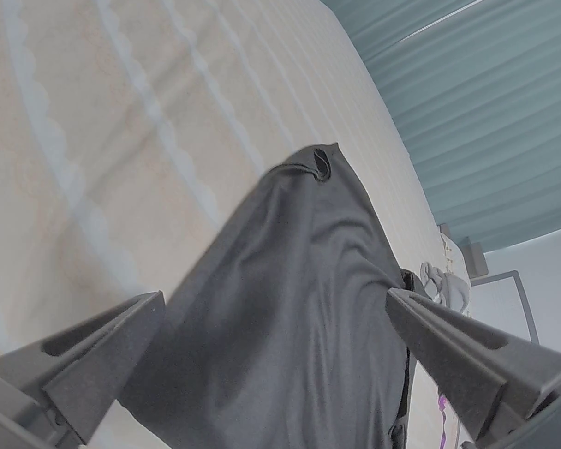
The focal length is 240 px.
Find the distance between the spot at pixel 93,301 and the camera. Roughly is fine. Answer: I'd estimate 4 in.
Camera-to-spot at pixel 169,5 range? Roughly is fine. Answer: 7 in from the camera.
dist the spot at pixel 358,16 to the spot at pixel 93,301? Roughly is fine. Answer: Best guess: 69 in.
If you measured from the camera, would the spot at pixel 187,155 or the spot at pixel 358,16 be closer? Answer: The spot at pixel 187,155 sits closer.
How much distance separates the camera from the spot at pixel 63,156? Roughly is fine. Answer: Approximately 4 in.
